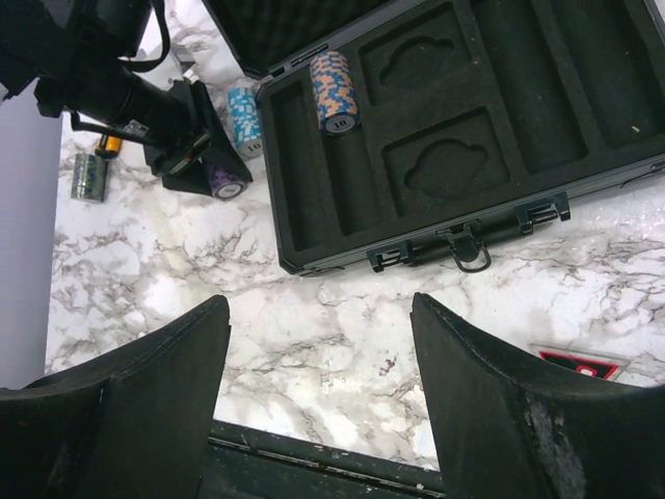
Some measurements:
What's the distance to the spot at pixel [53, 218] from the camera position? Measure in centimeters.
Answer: 70.1 centimeters
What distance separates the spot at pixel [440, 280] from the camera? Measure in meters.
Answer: 0.386 meters
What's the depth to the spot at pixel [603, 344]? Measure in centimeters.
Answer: 32.4 centimeters
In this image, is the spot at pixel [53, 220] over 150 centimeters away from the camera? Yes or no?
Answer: No
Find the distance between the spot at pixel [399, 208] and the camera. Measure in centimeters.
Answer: 34.9 centimeters
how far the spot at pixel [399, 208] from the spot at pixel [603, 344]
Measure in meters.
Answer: 0.197 meters
